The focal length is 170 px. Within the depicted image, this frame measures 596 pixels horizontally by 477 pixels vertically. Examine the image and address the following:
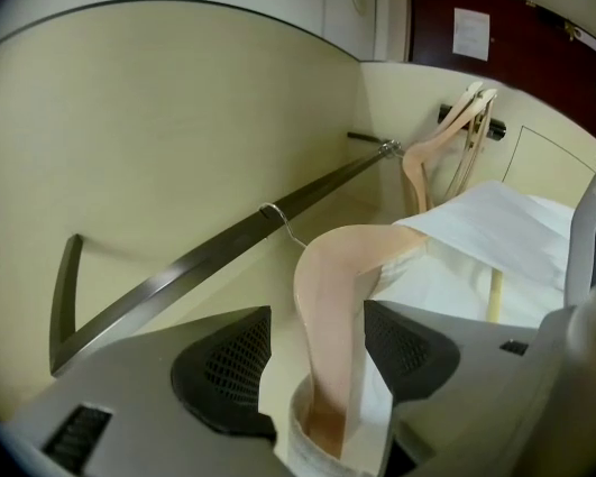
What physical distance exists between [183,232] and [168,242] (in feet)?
0.106

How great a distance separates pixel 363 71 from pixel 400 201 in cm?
51.7

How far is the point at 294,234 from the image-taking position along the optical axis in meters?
0.538

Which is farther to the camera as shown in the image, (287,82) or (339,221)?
(339,221)

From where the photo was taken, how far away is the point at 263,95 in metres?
0.268

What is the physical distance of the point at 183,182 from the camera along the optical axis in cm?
25.0

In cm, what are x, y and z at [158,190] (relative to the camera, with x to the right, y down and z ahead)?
(-22.0, -7.0, 22.4)

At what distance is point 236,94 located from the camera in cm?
23.2

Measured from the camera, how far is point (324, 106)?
1.320 feet

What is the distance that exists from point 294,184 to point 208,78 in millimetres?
333

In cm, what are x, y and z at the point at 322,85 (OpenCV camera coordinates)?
(5.8, -41.5, 35.4)

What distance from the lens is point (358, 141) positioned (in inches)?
21.86

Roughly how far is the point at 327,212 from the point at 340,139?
27.8 centimetres

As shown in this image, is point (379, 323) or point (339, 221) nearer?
point (379, 323)

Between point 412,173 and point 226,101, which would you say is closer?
point 226,101

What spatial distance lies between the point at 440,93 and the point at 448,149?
18.8cm

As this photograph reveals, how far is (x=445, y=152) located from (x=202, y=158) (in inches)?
26.70

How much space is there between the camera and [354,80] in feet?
1.398

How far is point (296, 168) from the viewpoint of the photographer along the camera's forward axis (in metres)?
0.448

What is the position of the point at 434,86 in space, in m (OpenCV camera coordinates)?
(0.420, -0.470, 0.307)

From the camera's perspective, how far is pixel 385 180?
1.890ft

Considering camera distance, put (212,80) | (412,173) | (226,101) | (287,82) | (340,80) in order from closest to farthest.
(212,80) < (226,101) < (287,82) < (412,173) < (340,80)

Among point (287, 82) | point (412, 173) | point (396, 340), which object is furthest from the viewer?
point (412, 173)
